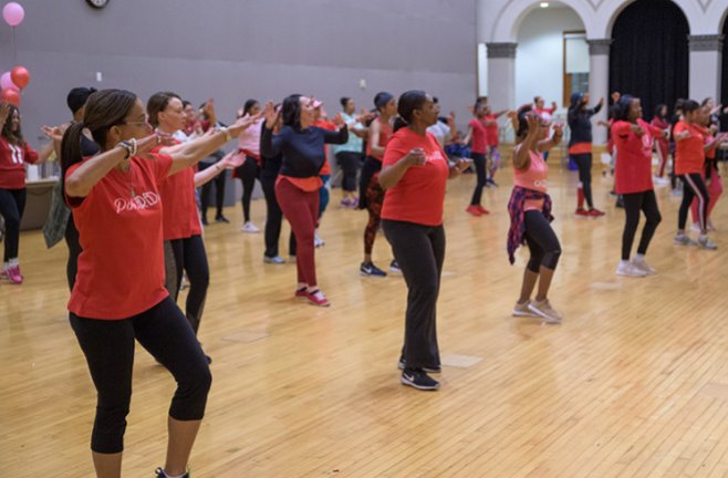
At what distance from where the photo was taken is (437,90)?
20.6m

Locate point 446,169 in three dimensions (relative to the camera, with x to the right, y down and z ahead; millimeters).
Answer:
(455, -381, 5294)

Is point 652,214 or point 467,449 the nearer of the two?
point 467,449

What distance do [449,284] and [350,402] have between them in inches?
135

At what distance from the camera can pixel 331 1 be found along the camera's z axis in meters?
17.2

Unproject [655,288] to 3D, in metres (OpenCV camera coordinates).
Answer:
(2.44, 0.41, 8.03)

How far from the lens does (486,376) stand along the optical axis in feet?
18.0

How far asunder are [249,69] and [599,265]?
817 cm

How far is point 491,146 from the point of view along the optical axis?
1764 cm

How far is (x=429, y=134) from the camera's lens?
545 centimetres

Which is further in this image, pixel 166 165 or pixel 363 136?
pixel 363 136

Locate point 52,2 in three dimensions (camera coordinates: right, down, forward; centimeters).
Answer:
(-397, -301, 1222)

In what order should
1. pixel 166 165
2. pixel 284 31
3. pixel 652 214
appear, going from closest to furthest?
1. pixel 166 165
2. pixel 652 214
3. pixel 284 31

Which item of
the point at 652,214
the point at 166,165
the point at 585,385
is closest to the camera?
the point at 166,165

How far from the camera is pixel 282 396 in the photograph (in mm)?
5149

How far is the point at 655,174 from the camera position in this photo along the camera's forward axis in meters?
18.3

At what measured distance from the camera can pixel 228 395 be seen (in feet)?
17.0

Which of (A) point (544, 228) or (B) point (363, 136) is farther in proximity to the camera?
(B) point (363, 136)

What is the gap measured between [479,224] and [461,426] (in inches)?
310

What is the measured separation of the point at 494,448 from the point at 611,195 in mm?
11544

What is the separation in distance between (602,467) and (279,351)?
265cm

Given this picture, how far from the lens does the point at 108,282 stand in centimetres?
325

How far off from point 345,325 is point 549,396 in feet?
6.92
